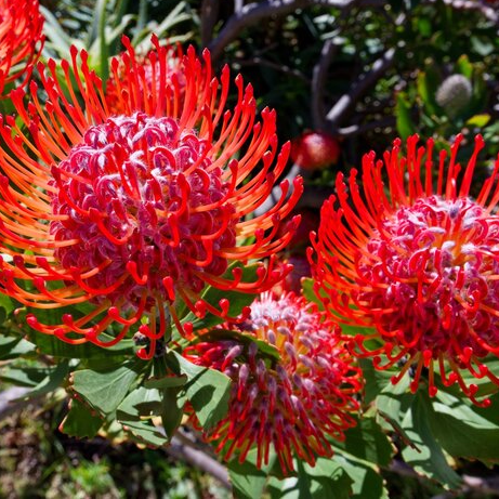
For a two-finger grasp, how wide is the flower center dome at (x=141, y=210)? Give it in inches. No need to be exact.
2
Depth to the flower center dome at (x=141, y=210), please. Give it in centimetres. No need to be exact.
22
